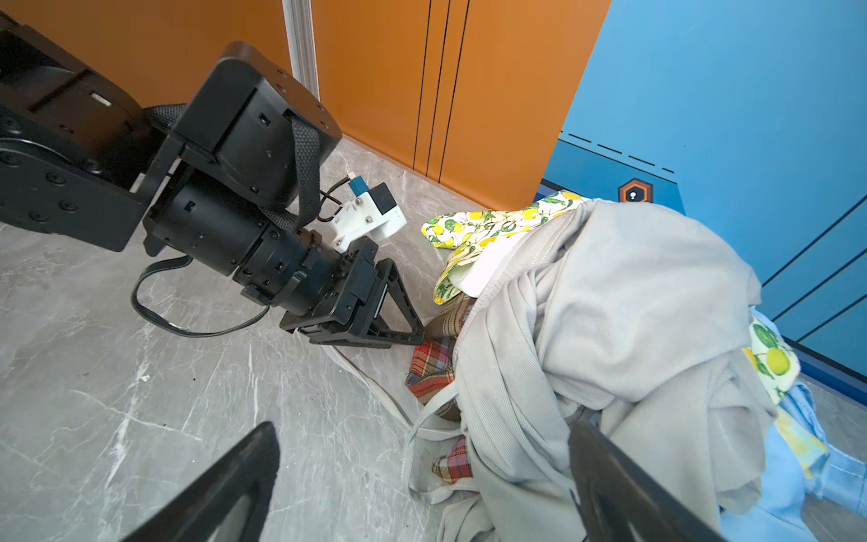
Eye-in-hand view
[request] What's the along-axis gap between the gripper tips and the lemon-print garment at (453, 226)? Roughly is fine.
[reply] Approx. 407 millimetres.
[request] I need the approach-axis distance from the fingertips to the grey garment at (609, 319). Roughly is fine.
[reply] 97 millimetres or so.
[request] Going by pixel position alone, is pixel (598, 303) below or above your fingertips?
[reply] Pixel (598, 303) appears above the fingertips in the image.
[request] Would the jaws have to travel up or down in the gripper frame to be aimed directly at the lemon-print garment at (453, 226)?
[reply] It's down.
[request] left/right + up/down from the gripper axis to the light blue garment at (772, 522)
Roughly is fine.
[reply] Translate 268 millimetres right and 183 millimetres down.
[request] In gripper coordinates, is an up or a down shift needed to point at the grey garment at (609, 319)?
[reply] Move down.
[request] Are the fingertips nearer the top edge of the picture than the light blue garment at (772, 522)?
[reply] Yes.
